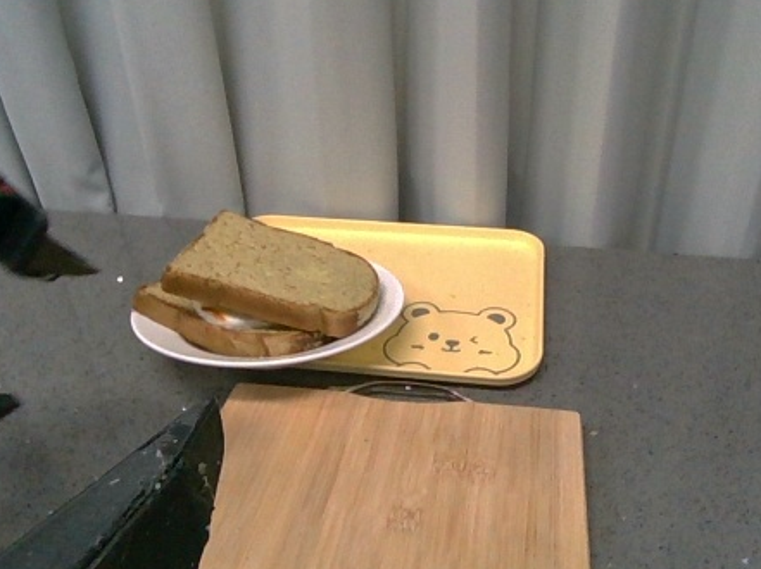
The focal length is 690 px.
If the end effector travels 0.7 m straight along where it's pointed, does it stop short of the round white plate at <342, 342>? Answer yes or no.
no
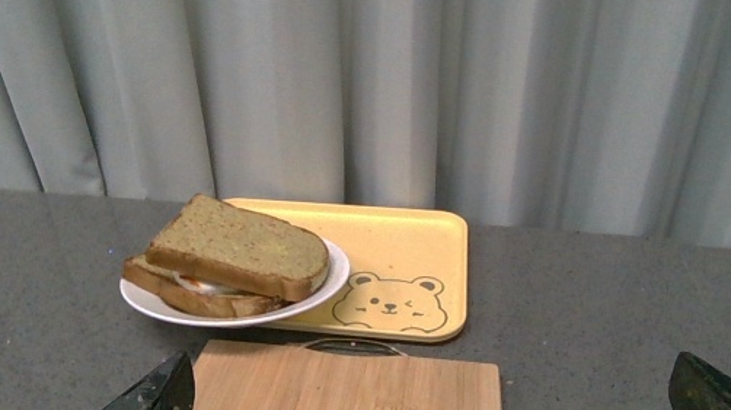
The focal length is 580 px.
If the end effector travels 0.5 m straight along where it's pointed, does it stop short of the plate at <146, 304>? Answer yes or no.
no
